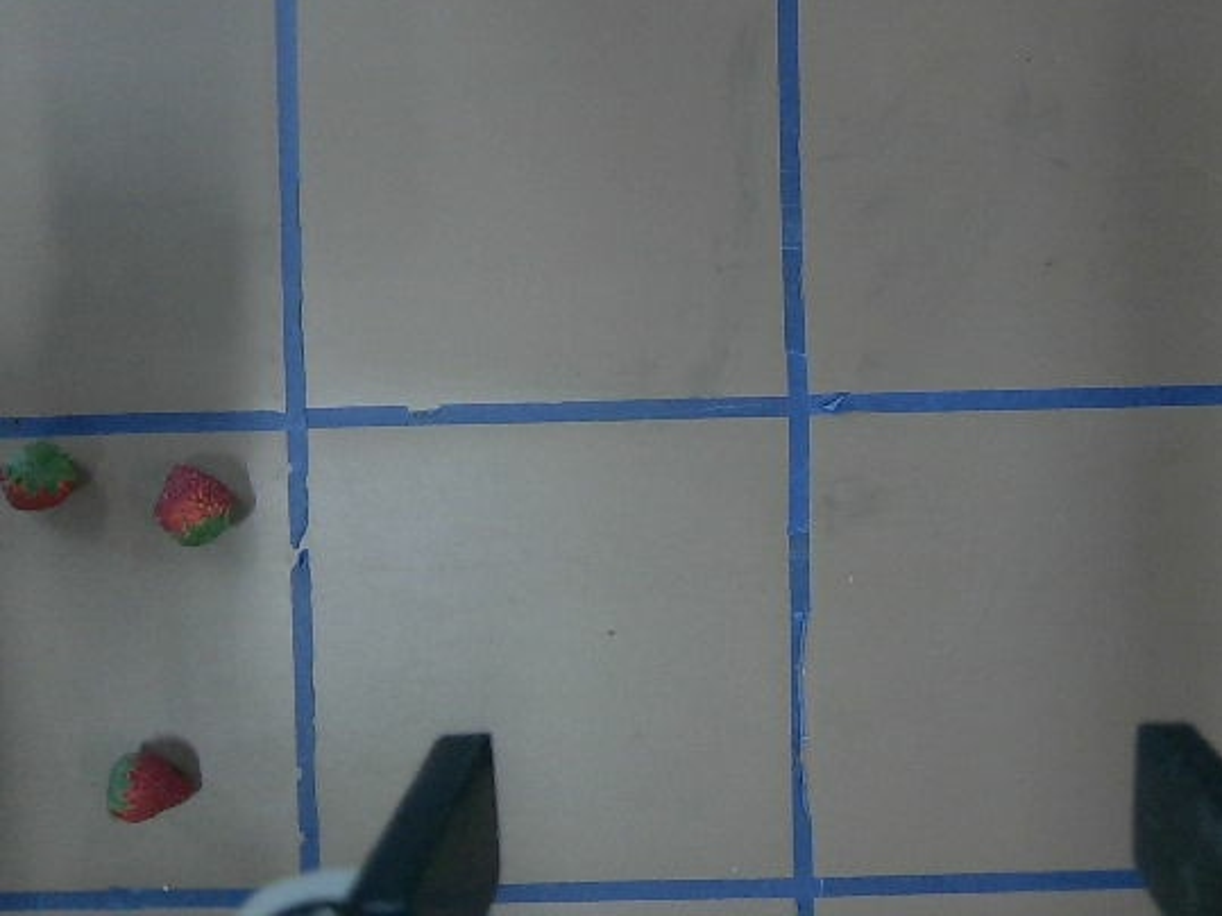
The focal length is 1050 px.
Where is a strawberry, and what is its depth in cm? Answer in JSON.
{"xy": [193, 506], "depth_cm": 48.3}
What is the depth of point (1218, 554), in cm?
51.1
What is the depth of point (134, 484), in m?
0.51
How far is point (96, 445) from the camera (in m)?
0.51
